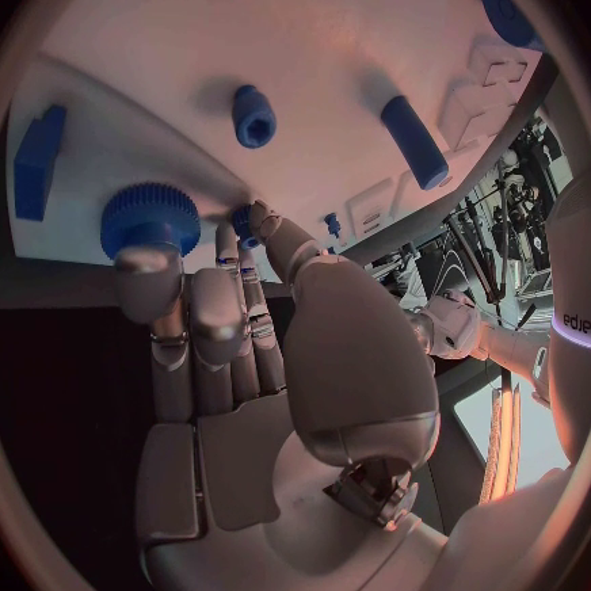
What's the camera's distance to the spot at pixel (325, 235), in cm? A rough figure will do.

I'd estimate 23 centimetres.

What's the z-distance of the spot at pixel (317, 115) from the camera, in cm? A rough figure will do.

Roughly 7 centimetres.

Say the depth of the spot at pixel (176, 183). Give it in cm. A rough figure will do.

That's 8 centimetres.

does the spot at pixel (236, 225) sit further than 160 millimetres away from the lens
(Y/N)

N

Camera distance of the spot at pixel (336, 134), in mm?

86 millimetres from the camera.

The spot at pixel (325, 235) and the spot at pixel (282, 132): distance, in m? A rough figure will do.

About 0.16 metres.

